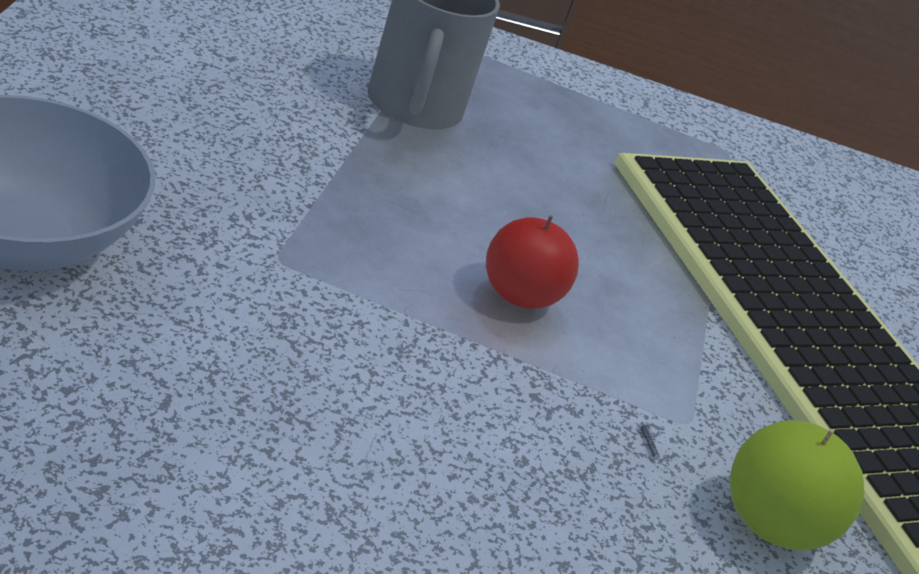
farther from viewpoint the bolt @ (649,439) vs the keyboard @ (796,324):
keyboard
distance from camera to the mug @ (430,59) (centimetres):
88
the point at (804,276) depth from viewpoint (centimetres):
91
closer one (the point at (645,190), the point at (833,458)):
point at (833,458)
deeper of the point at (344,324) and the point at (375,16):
point at (375,16)
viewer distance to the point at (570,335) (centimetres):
79
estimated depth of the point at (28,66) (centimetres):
86
